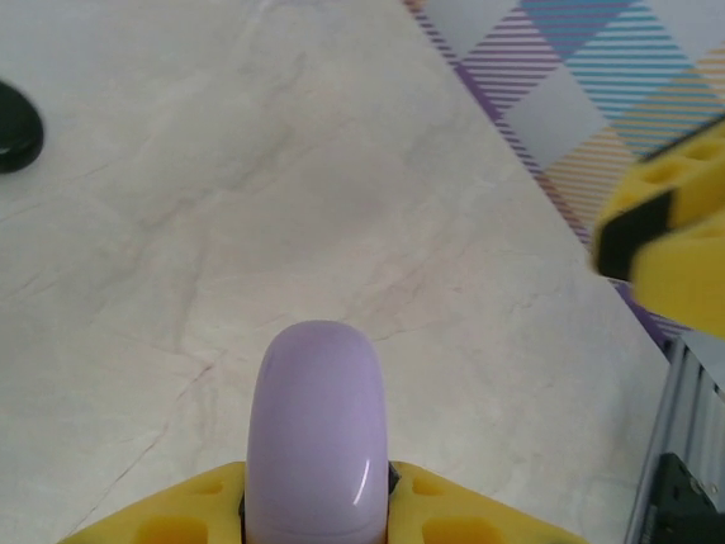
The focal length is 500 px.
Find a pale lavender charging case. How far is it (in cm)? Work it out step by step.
Pixel: (316, 478)
Edges: (247, 464), (388, 464)
Apparent size = 388 − 247 = 141 px
Real size ≈ 1.9 cm
Distance = focal length × real size ÷ apparent size = 500 × 1.9 ÷ 141 = 6.7 cm
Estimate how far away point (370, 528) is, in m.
0.06
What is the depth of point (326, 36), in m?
0.45
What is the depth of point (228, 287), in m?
0.27
